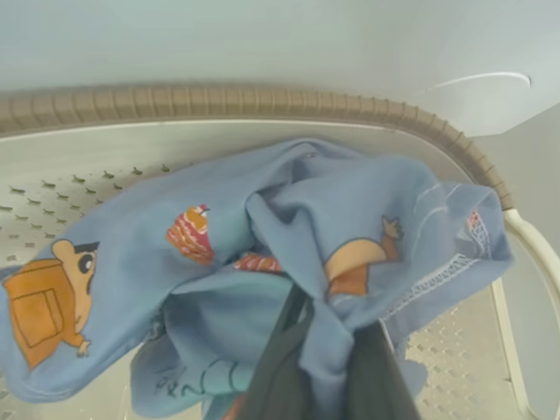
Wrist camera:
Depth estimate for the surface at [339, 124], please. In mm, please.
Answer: about 158 mm
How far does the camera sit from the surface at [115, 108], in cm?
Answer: about 14.2 cm
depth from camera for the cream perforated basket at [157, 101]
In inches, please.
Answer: about 5.6 in
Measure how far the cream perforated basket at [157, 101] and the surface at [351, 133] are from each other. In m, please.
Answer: about 0.078 m
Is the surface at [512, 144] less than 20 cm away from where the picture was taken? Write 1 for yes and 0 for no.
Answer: 0
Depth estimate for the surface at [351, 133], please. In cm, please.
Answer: about 16.1 cm
